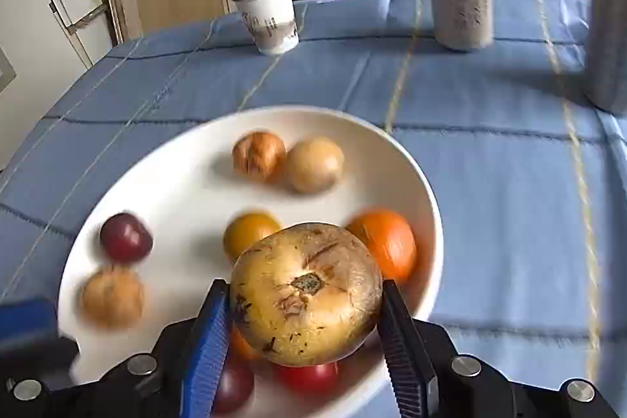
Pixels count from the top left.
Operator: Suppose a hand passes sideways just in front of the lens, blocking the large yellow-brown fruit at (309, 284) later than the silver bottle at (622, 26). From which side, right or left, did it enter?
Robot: right
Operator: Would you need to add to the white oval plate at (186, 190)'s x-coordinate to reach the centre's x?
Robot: yes
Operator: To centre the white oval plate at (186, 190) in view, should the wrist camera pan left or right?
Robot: left
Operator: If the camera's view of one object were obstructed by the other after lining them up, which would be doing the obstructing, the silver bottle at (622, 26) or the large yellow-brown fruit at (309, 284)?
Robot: the large yellow-brown fruit
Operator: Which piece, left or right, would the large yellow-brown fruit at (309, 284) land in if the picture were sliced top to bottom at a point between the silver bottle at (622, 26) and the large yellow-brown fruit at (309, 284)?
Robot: left
